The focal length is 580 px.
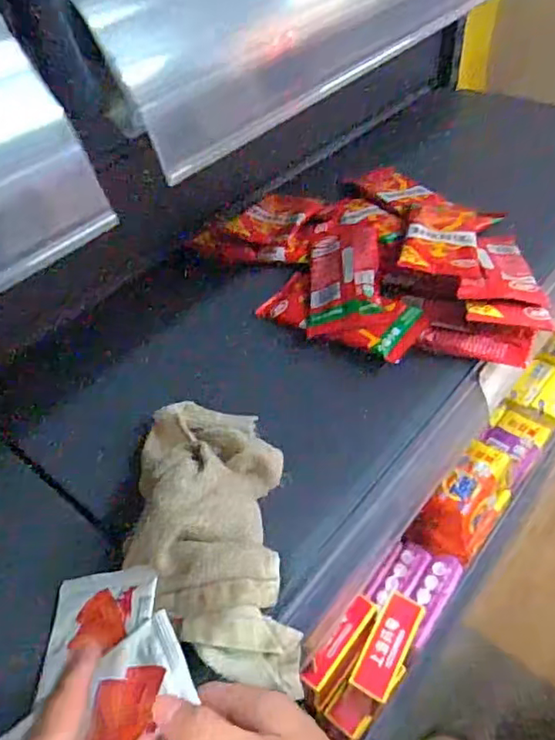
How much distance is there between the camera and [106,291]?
56.5cm

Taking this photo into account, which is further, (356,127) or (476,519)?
(356,127)

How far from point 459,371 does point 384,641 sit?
24.5cm

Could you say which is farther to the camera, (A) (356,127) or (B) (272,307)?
(A) (356,127)

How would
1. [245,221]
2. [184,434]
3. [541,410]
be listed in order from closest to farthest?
1. [184,434]
2. [245,221]
3. [541,410]

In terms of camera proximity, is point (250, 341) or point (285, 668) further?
point (250, 341)

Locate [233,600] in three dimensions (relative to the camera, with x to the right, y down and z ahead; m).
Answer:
(-0.027, 0.142, 0.358)

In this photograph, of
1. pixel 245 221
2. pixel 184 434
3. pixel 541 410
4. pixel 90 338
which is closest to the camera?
pixel 184 434

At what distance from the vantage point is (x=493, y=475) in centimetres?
68.9

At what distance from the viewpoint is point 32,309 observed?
1.695ft

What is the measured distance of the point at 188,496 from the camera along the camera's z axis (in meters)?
0.386

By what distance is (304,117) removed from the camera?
2.685 feet

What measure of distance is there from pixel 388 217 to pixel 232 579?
45.2 cm

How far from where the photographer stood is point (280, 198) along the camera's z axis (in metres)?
0.710

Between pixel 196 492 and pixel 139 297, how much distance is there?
0.854ft

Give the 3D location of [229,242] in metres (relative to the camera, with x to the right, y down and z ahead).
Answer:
(-0.052, -0.139, 0.633)

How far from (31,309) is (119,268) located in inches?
3.83

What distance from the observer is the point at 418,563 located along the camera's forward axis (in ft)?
2.204

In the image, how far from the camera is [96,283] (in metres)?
0.558

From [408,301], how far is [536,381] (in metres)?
0.391

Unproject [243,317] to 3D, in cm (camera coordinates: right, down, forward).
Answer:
(-3.4, -5.3, 59.6)

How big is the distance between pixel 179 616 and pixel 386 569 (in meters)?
0.372

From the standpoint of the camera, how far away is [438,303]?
56.1 cm
